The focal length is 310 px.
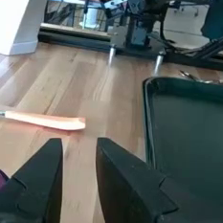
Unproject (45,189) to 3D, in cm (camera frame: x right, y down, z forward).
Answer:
(-1.5, 1.7, 6.7)

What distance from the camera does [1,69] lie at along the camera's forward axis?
1.821 ft

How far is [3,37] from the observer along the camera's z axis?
615 millimetres

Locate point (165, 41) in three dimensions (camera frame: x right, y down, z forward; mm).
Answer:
(126, -168, 770)

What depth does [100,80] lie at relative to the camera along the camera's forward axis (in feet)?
1.936

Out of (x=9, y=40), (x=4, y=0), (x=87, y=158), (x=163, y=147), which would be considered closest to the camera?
(x=87, y=158)

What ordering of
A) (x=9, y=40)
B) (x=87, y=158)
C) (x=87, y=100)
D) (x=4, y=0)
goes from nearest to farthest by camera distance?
(x=87, y=158) < (x=87, y=100) < (x=4, y=0) < (x=9, y=40)

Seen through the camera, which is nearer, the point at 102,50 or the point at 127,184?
the point at 127,184

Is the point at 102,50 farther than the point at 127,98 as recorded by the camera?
Yes

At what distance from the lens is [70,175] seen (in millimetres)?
342

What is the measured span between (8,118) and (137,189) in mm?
375

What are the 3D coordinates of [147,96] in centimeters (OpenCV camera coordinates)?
(5.4, -2.5, 51.3)

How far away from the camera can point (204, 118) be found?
0.522m

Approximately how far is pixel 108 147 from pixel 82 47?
67.0 cm

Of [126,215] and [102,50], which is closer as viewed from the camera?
[126,215]

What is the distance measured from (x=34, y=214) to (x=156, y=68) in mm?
663

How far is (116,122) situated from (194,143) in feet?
0.356

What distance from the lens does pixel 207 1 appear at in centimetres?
184.0

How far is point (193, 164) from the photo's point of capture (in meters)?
0.405

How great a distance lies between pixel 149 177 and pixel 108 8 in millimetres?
542

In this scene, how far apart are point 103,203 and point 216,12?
6.550 ft

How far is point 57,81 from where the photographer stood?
55.2cm

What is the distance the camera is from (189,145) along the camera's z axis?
1.442 ft
